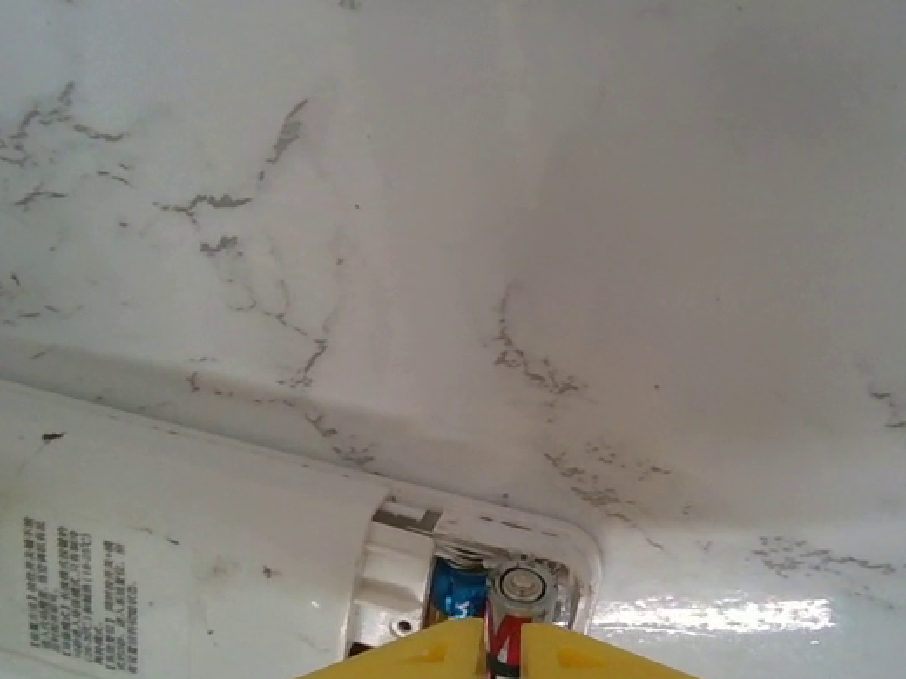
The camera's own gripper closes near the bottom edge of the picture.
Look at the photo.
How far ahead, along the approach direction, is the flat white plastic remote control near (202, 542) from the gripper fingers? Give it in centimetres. 1.5
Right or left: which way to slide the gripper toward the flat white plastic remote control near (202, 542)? left
